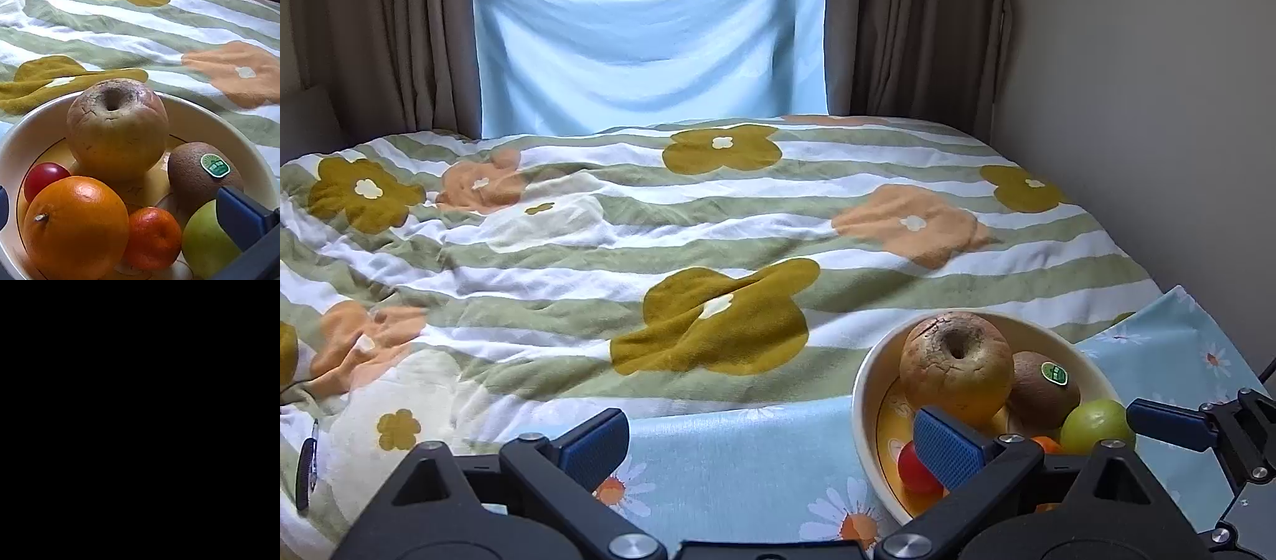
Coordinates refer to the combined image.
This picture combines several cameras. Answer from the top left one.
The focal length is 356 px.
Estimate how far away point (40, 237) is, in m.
0.172
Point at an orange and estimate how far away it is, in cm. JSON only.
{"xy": [75, 229], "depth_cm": 16.9}
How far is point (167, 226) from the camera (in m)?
0.197
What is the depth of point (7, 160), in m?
0.235
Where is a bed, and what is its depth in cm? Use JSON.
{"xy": [58, 14], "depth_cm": 87.5}
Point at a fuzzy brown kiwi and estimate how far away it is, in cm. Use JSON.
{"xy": [203, 175], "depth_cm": 22.5}
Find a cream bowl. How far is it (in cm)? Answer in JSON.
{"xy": [249, 161], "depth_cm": 25.2}
